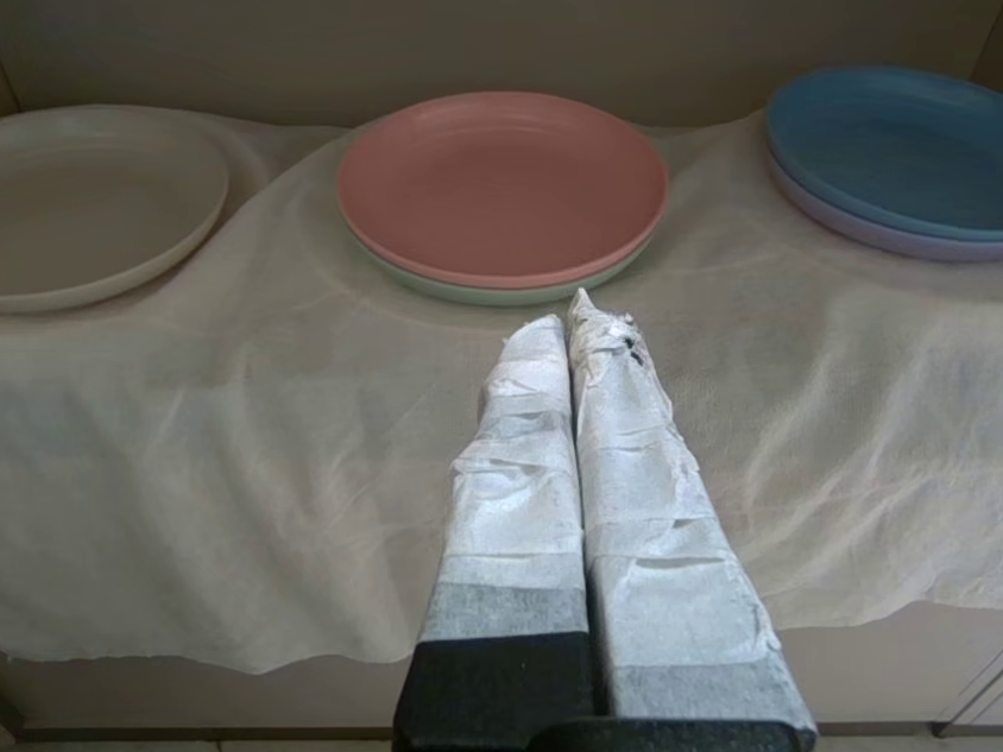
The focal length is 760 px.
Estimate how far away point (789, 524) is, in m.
0.446
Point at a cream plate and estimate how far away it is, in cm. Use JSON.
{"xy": [44, 203], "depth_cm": 47.3}
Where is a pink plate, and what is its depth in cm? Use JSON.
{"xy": [503, 183], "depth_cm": 48.7}
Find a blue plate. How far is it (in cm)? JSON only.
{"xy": [929, 147], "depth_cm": 52.1}
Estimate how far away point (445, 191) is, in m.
0.479
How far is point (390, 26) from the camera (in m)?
0.603
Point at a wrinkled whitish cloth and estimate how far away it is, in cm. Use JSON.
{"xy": [240, 446], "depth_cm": 40.8}
